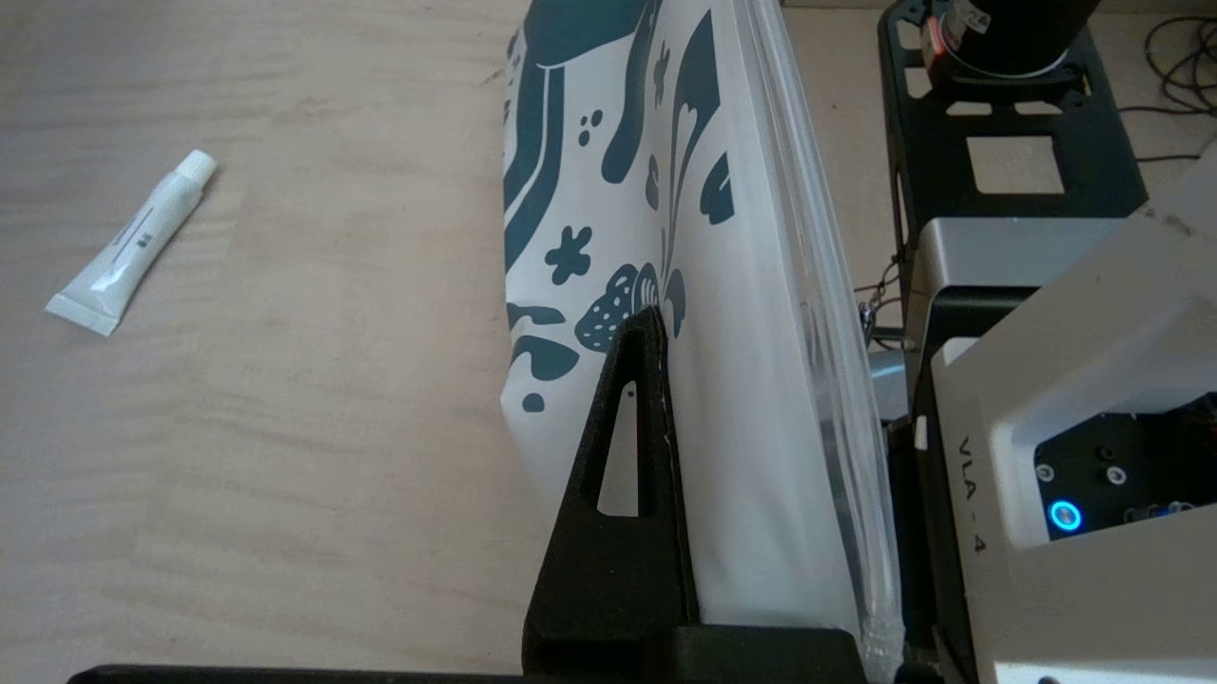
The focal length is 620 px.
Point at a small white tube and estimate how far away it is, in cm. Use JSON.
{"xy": [90, 302], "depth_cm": 20.8}
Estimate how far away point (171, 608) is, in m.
0.17
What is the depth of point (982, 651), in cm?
31.1
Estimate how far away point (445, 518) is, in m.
0.18
